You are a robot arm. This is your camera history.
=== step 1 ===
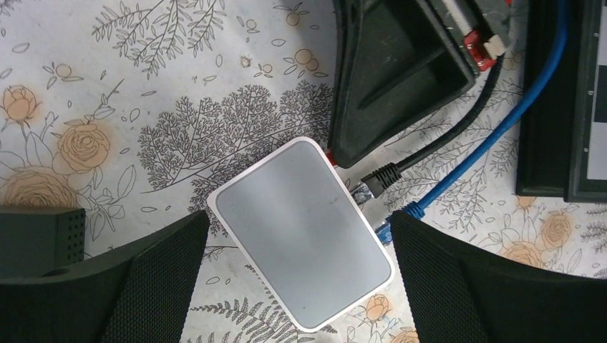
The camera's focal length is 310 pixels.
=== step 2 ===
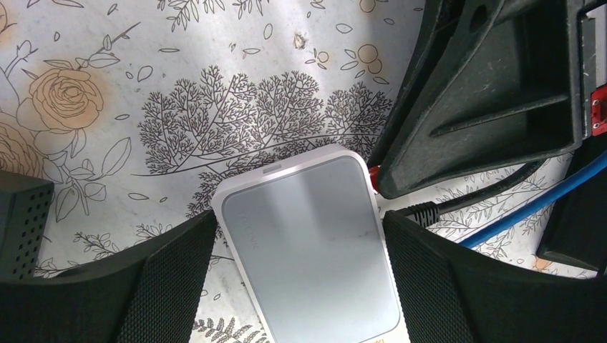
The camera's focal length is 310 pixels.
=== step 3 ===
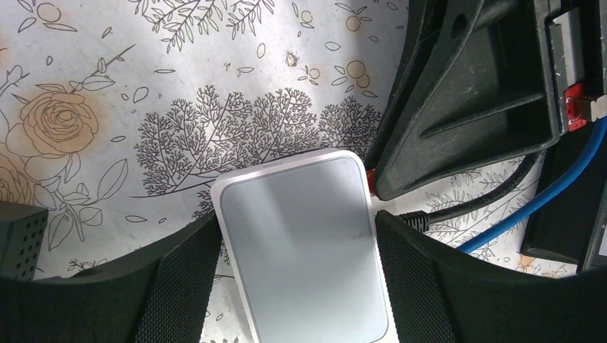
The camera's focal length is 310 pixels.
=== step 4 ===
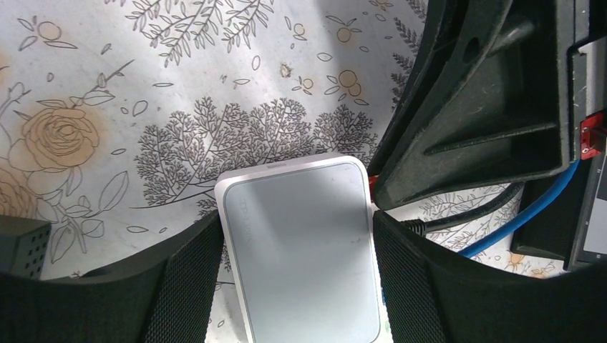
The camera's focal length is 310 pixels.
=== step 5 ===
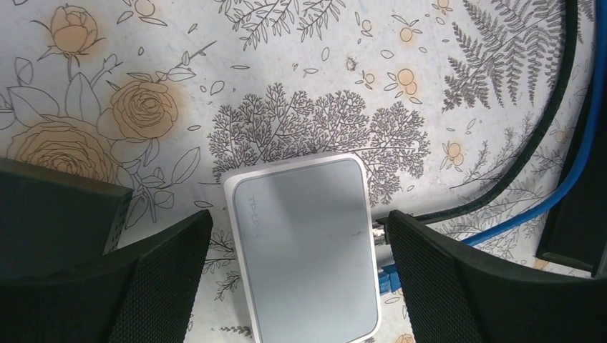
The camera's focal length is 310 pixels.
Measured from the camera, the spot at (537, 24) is eight inches away.
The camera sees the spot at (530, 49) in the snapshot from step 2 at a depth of five inches.
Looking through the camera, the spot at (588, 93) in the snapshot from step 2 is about four inches away.
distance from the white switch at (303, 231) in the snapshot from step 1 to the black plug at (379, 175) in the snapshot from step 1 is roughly two inches
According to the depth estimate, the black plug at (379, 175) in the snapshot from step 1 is seven inches from the camera.
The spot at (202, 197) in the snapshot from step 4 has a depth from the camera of six inches.
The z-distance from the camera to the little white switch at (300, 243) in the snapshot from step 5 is six inches.
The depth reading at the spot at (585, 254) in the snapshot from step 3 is eight inches.
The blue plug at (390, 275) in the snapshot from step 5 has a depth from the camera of seven inches.
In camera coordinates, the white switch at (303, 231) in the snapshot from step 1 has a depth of seven inches.
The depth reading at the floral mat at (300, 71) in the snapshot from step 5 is six inches.
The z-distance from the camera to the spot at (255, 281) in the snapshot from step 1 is eight inches.
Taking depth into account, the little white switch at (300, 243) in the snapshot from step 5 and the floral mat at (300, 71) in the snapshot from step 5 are three inches apart.
